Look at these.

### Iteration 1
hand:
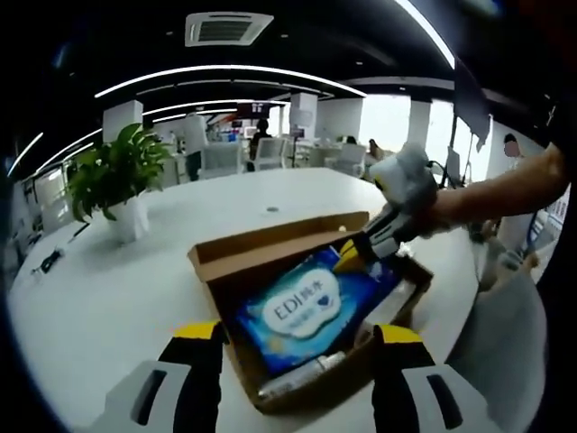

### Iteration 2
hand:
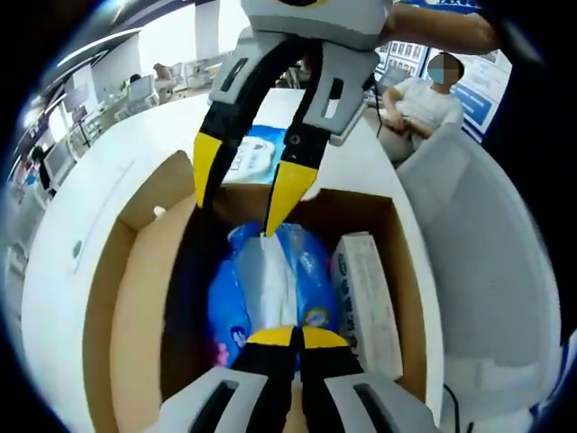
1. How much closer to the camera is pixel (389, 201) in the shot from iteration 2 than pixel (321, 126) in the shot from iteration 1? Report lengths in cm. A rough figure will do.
537
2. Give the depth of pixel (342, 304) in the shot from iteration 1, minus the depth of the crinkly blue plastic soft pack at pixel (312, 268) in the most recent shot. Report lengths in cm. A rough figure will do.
9
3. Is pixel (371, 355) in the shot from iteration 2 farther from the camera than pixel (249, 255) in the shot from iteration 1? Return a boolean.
False
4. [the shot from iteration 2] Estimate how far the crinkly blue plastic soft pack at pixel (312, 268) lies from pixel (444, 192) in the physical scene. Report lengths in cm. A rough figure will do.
25
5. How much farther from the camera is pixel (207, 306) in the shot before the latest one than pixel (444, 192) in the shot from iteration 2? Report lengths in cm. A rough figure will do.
5
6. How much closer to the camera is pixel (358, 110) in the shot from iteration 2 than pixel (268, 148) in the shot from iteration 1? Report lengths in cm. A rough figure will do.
235
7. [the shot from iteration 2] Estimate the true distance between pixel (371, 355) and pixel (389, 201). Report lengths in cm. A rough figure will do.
12
